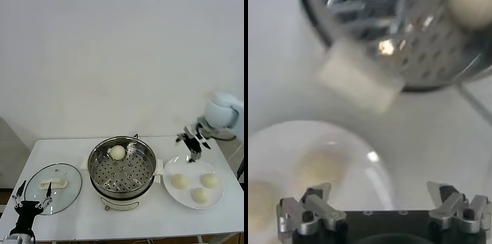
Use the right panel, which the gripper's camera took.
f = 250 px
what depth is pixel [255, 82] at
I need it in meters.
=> 0.404 m
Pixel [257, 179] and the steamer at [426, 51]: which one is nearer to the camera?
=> the steamer at [426, 51]
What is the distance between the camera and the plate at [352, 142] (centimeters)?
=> 42.6 cm
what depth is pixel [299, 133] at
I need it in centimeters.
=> 40.5 cm
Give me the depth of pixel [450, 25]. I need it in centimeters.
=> 33.6 cm
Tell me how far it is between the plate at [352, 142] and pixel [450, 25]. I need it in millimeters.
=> 235 mm
